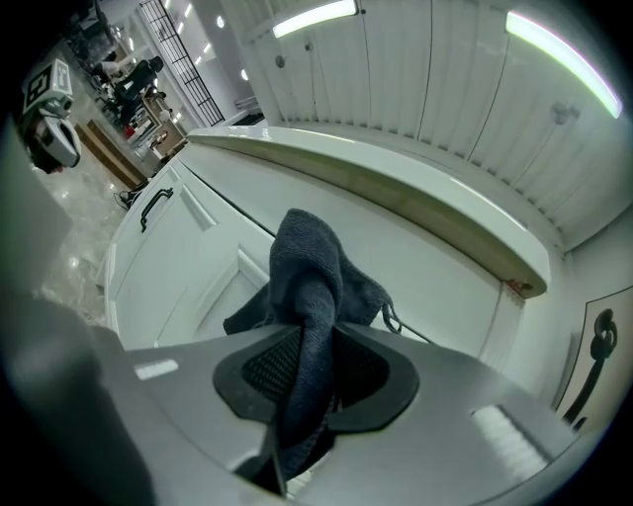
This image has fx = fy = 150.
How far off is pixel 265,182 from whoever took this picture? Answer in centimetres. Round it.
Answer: 19 cm
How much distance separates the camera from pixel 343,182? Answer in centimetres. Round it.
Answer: 16 cm
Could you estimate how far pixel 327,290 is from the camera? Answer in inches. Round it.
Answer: 4 in
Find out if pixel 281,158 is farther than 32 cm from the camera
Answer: no
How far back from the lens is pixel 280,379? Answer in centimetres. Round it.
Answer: 7 cm
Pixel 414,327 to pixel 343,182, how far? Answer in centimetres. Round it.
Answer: 16 cm
